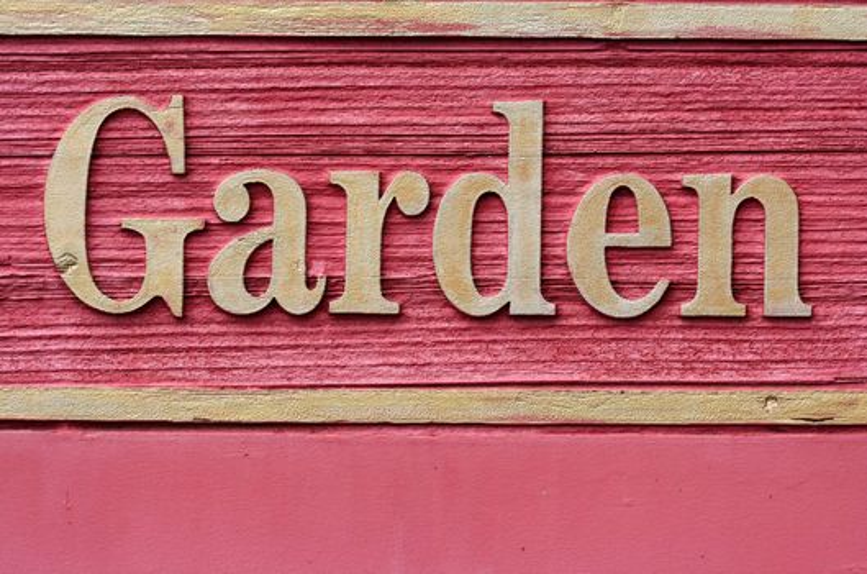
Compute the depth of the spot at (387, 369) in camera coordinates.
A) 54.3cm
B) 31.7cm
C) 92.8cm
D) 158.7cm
C)
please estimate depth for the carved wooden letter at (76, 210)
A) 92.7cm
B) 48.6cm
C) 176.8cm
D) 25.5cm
A)
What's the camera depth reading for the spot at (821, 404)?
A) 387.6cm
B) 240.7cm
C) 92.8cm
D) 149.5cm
C)
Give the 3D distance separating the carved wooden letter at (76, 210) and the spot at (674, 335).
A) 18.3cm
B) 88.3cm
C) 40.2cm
C)
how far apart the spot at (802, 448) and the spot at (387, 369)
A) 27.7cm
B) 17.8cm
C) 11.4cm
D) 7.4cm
A)
